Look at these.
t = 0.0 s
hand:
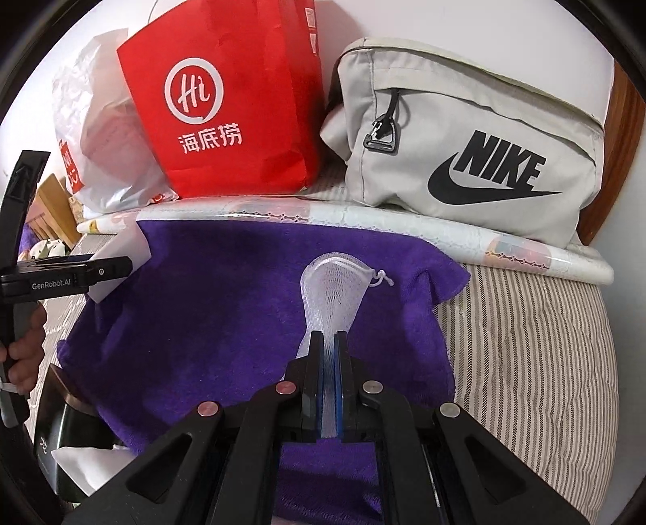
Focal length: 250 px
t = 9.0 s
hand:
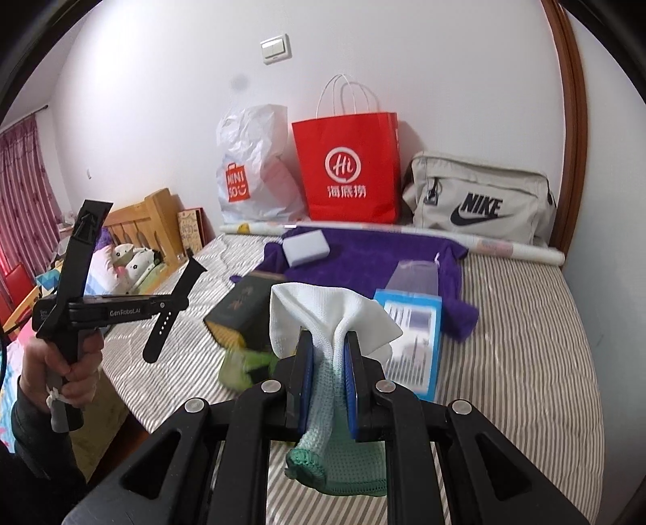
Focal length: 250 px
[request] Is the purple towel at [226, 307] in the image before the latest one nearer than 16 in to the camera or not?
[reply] Yes
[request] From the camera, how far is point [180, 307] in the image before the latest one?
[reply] Somewhere near 8.2 in.
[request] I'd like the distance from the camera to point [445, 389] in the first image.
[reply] 4.6 in or so.
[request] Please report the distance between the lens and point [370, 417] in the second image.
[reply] Roughly 2.6 in from the viewpoint.
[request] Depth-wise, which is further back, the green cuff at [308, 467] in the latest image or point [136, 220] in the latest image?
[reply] The more distant is point [136, 220] in the latest image.
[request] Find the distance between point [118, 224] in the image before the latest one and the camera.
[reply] 10.6 in, roughly.
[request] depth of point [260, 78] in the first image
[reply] 6.9 in from the camera.
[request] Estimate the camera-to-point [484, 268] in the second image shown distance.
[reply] About 16.4 in from the camera.
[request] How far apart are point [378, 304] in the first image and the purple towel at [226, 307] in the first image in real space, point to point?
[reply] 5.1 in or so.
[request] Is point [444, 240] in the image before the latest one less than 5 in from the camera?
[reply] No
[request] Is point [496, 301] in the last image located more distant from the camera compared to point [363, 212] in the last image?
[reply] No
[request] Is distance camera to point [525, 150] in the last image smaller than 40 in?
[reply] Yes
